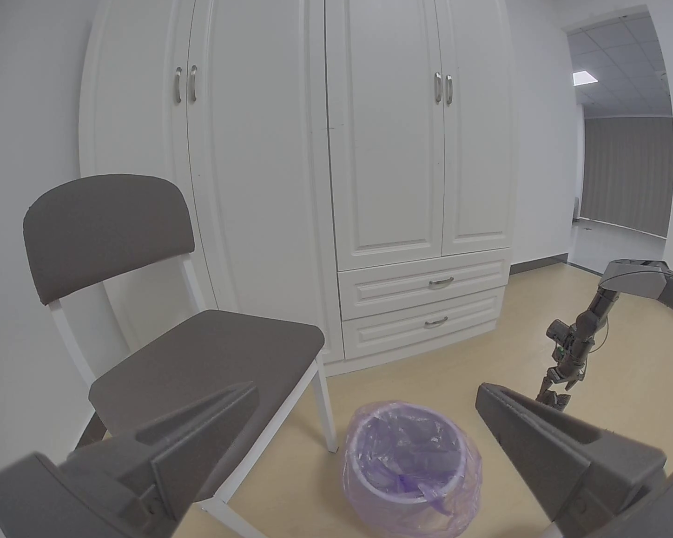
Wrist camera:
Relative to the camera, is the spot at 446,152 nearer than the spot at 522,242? Yes
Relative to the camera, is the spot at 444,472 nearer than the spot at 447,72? Yes
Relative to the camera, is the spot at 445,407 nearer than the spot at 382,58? No
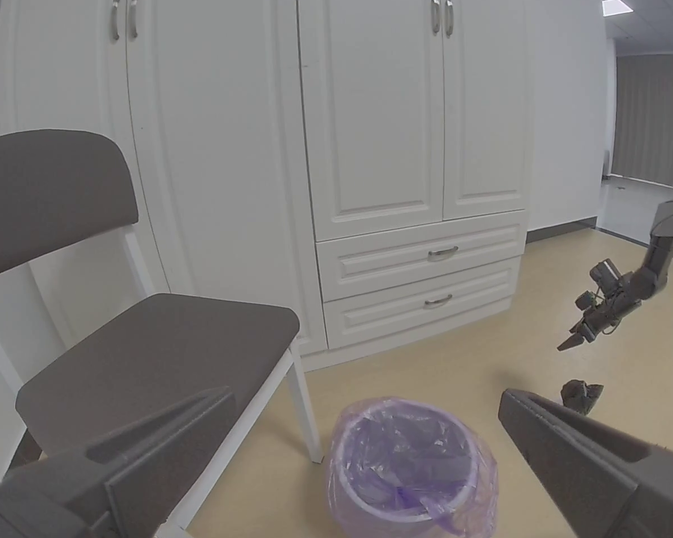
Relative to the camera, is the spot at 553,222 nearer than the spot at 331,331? No
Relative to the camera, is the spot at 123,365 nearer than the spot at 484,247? Yes
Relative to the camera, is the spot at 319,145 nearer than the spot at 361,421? No
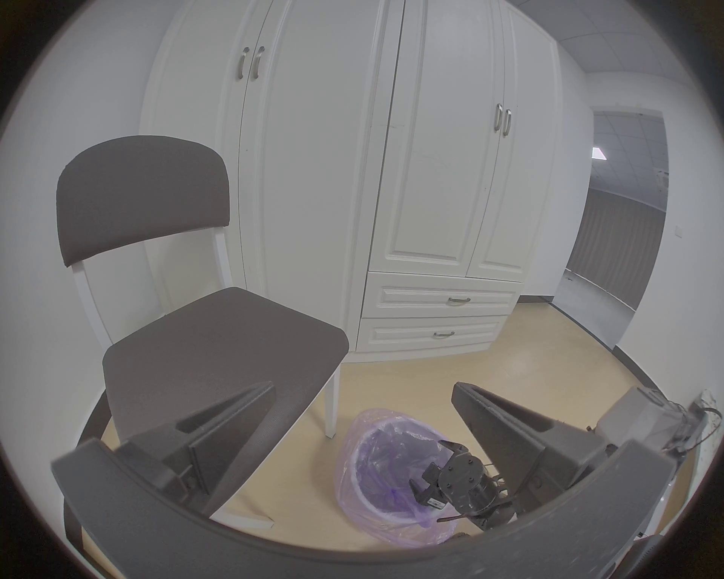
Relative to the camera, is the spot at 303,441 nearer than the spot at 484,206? Yes
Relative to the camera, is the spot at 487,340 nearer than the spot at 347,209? No
